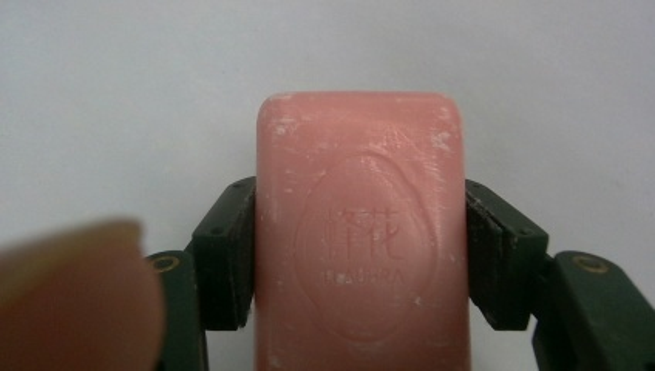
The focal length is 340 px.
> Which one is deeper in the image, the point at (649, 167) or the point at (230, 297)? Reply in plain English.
Comparing the point at (649, 167) and the point at (230, 297), the more distant object is the point at (649, 167).
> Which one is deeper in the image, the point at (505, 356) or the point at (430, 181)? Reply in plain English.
Comparing the point at (505, 356) and the point at (430, 181), the more distant object is the point at (505, 356).
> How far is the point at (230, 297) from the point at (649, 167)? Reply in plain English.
As the crow flies, the point at (230, 297) to the point at (649, 167) is 16.7 cm.
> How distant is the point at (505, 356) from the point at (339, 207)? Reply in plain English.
In the real scene, the point at (339, 207) and the point at (505, 356) are separated by 10.4 cm, point to point.
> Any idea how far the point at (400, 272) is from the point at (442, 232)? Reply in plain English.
The direct distance between the point at (400, 272) and the point at (442, 232) works out to 1.2 cm.
